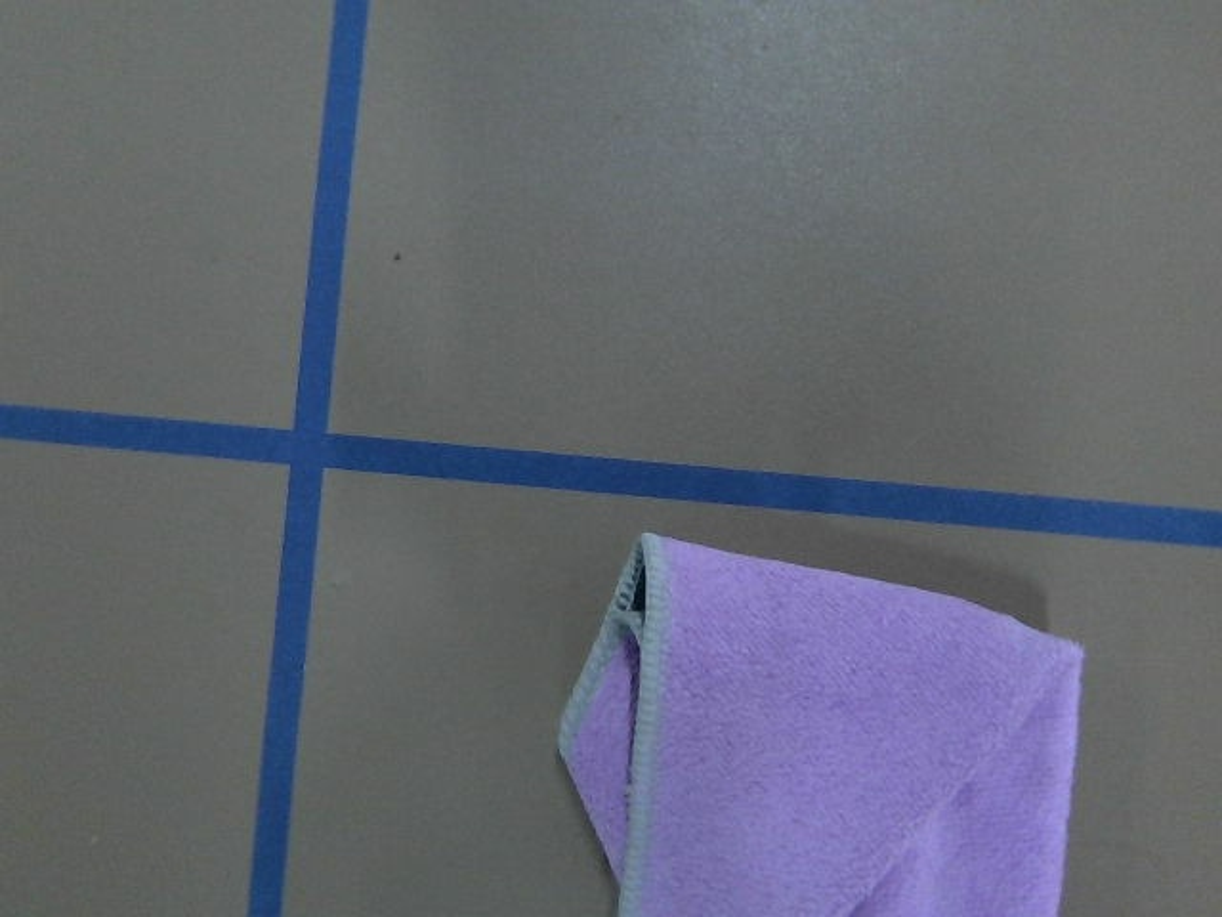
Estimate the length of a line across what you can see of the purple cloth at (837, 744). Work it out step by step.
True span ≈ 13.2 cm
Opposite edges: (564, 718), (1071, 767)
Apparent span = √((1071 − 564)² + (767 − 718)²) = 509 px
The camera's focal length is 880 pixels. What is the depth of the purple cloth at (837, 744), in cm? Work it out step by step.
Depth = focal length × true span / apparent span = 880 × 13.2 / 509 = 22.8 cm
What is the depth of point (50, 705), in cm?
26.1
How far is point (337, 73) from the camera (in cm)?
25.7
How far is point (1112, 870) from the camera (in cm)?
24.6
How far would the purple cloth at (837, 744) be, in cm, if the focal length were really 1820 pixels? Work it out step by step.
Depth = focal length × true span / apparent span = 1820 × 13.2 / 509 = 47.2 cm
